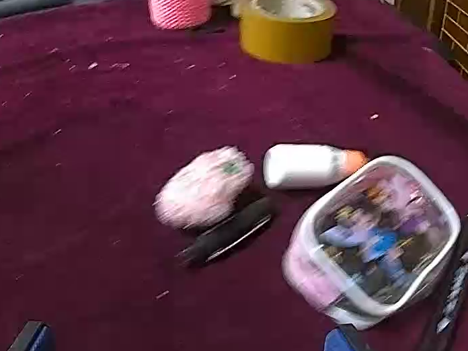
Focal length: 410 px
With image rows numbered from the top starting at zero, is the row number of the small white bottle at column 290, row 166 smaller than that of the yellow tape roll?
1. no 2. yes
1.
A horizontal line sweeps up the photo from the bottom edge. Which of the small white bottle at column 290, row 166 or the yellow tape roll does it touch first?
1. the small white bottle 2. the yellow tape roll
1.
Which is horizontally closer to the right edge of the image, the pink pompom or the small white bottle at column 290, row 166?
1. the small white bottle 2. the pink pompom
1.
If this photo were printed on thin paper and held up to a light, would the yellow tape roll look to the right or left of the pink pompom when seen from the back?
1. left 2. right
1.
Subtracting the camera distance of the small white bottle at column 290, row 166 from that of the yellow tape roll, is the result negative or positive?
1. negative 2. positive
2.
